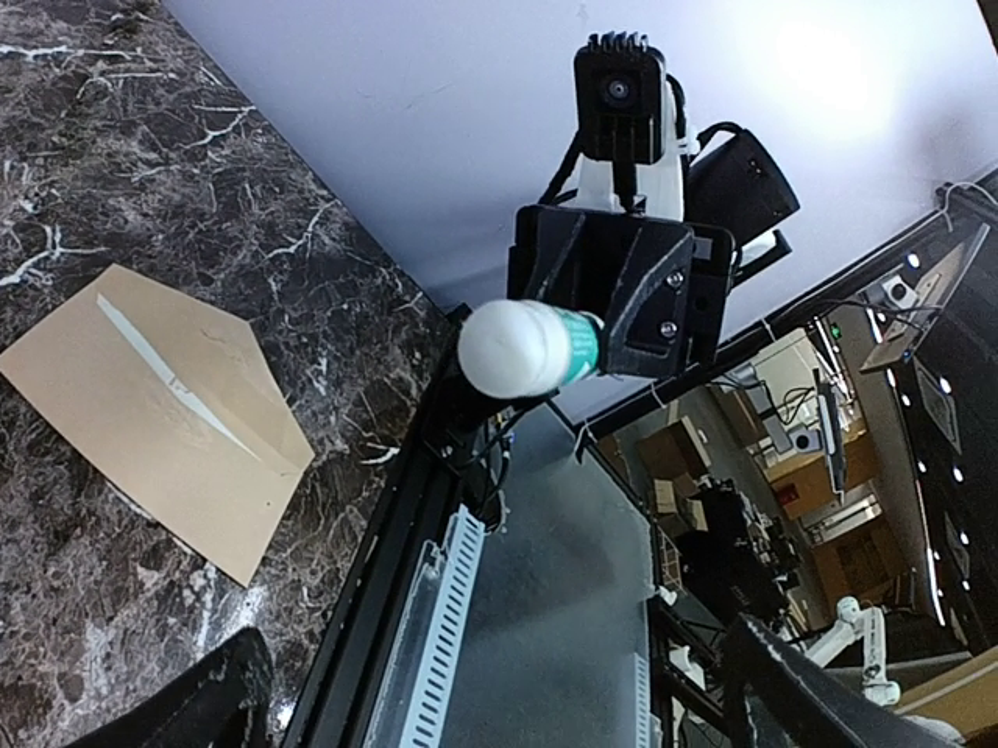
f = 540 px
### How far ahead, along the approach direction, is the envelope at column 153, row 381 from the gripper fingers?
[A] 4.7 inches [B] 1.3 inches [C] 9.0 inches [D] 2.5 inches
C

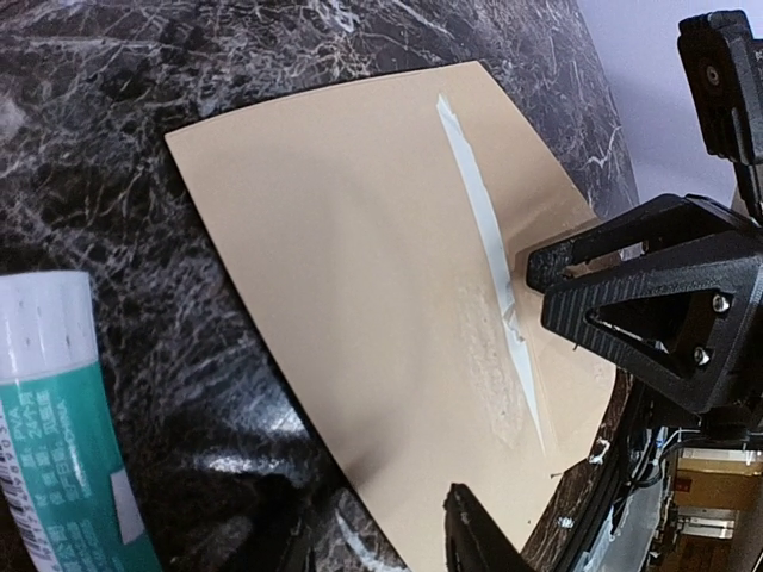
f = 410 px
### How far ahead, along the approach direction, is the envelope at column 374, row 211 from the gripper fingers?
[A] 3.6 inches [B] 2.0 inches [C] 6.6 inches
B

